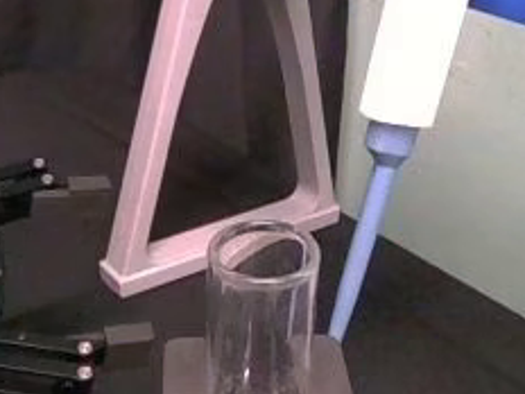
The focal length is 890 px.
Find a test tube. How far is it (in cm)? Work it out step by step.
Pixel: (263, 261)
Edges: (209, 381), (307, 384)
Apparent size = √((307 - 209)² + (384 - 381)²) = 98 px
True size ≈ 1.6 cm
Depth = focal length × true size / apparent size = 890 × 1.6 / 98 = 14.5 cm
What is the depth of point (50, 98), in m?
0.755
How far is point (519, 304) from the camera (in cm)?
85.2
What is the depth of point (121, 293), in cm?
50.4
